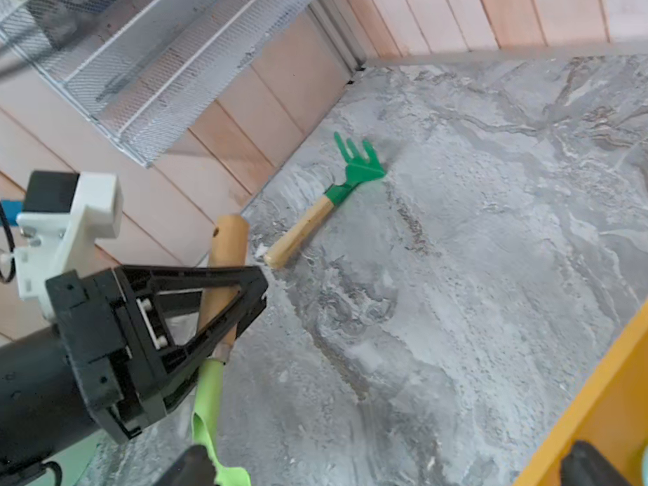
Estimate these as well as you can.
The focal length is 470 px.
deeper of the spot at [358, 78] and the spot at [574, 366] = The spot at [358, 78].
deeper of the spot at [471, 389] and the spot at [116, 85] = The spot at [116, 85].
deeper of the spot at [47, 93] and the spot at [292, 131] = The spot at [292, 131].
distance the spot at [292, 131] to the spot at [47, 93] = 12 inches.
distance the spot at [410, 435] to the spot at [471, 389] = 2 inches.
